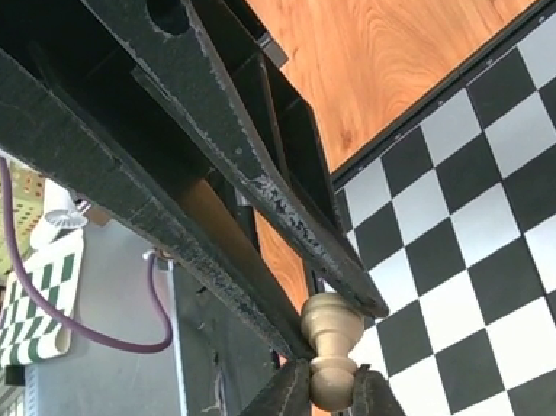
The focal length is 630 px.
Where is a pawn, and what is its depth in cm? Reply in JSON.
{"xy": [331, 321], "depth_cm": 14.8}
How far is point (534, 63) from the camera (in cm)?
33.5
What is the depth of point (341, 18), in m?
0.506
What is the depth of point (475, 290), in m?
0.333
